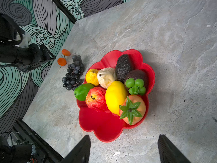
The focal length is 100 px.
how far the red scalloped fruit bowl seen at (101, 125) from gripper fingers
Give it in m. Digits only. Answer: 0.194
